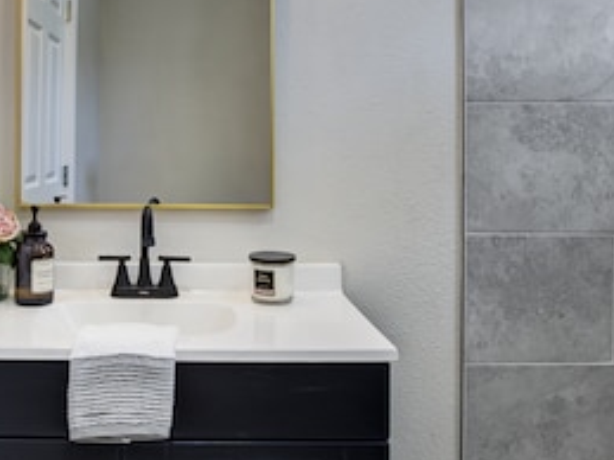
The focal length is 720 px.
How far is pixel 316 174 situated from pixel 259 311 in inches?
14.6

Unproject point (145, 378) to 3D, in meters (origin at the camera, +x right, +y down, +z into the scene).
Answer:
(-0.28, 0.25, 1.24)

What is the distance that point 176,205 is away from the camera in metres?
1.73

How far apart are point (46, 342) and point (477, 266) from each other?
3.40ft

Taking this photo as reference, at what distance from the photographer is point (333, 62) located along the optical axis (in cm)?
175

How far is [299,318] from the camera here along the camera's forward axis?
1.56 m

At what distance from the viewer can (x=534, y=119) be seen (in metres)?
1.81

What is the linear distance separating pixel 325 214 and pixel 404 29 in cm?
48

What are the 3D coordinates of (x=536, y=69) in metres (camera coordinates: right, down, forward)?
(0.53, -0.39, 1.80)

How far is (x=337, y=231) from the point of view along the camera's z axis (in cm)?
180

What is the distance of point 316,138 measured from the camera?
1.76 m

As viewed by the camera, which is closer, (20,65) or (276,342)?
(276,342)

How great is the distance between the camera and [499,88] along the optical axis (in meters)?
1.79

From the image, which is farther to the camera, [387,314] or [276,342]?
[387,314]

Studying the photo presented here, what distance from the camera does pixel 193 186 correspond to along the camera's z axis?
173cm

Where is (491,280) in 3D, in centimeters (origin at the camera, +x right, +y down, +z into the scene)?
(42, 11, 185)

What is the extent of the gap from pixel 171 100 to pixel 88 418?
79 centimetres

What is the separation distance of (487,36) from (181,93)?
0.74m

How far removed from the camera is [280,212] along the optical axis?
5.82 ft

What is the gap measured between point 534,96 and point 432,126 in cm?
25

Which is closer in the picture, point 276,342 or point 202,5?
point 276,342
